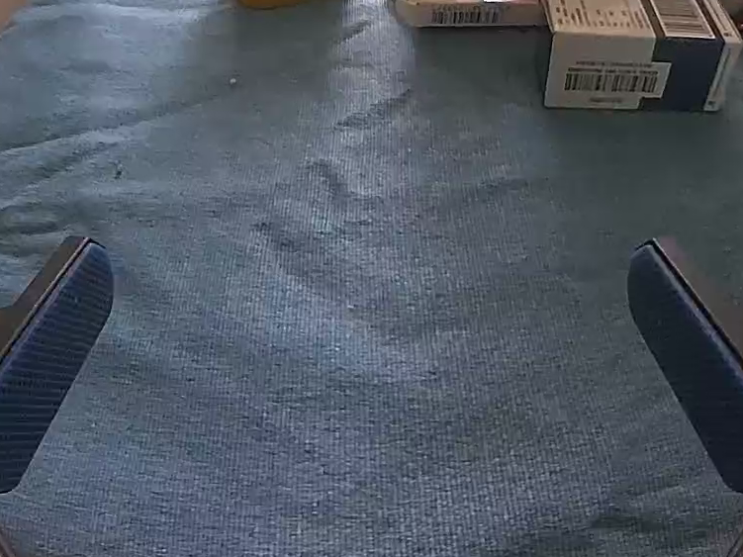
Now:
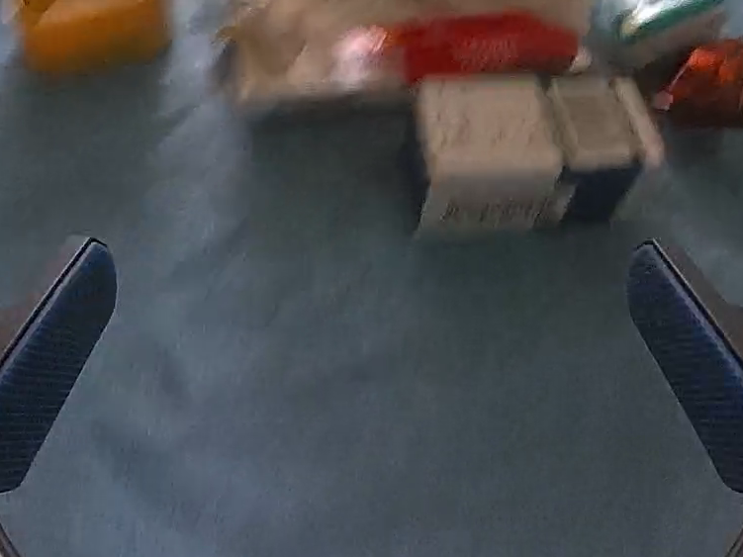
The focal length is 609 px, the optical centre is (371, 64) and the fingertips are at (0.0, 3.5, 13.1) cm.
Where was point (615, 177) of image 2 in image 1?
[702, 55]
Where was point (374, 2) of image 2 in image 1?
out of view
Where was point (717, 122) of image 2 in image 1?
out of view
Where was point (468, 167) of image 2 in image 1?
[580, 35]
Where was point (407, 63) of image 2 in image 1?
out of view
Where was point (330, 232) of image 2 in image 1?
[477, 101]
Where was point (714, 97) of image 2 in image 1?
out of view
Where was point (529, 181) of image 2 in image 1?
[630, 49]
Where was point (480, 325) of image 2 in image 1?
[593, 171]
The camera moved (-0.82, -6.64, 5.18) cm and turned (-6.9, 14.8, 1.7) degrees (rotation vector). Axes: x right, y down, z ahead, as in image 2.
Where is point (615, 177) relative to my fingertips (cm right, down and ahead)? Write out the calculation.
In image 1: (702, 55)
Lens distortion: large, but it has little effect on this depth
With the camera's turn undone = (702, 55) rotated by (6.9, -14.8, -1.7) degrees = (520, -22)
Disparity in y = -22 - 177 = -199 px
Pixels from centre = -22 - 64 = -86 px
Depth = (focal length × move down - pixels from centre × move ahead) / disparity = (609 × (-6.64) - (-86) × 5.18) / (-199) = (-4043.76 - (-445.48)) / (-199) = -3598.28 / (-199) = 18.1 cm
Right of the camera ≈ 7.8 cm
Down from the camera ≈ 3.6 cm
From the fingertips = (right, down, depth) - fingertips = (7.8, 3.6, 18.1) - (0.0, 3.5, 13.1) = (7.8, 0.1, 5.0) cm
Is that point where the fingertips would close? no
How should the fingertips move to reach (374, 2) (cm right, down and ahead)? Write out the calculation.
In image 1: out of view, so can't triangulate
Depth ≈ 19.9 cm
Right of the camera = (x - centre x) × depth / focal length = (374 - 371) × 19.9 / 609 = 0.1 cm
Down from the camera = (y - centre y) × depth / focal length = (2 - 64) × 19.9 / 609 = -2.0 cm
From the fingertips = (right, down, depth) - fingertips = (0.1, -2.0, 19.9) - (0.0, 3.5, 13.1) = (0.1, -5.5, 6.8) cm
Is that point where the fingertips would close? no
